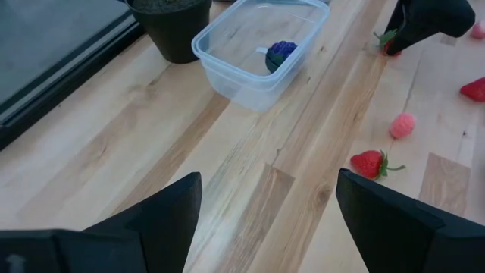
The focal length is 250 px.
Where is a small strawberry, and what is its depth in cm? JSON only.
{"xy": [369, 162], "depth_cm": 27.6}
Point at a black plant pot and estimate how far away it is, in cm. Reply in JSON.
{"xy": [172, 27], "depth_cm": 33.2}
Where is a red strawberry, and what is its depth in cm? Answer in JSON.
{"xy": [472, 90], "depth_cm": 33.9}
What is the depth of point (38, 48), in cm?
178.1
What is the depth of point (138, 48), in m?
0.43
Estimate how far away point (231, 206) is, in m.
0.28
